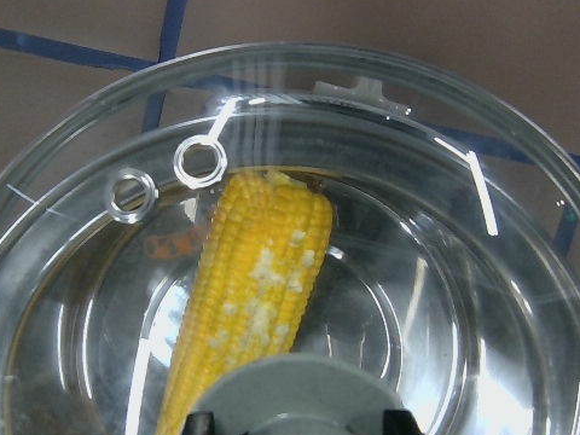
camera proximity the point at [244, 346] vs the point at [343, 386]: point at [343, 386]
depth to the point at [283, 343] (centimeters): 24.4
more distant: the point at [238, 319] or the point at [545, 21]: point at [545, 21]
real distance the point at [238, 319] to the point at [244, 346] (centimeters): 1.2
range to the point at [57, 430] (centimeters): 23.4
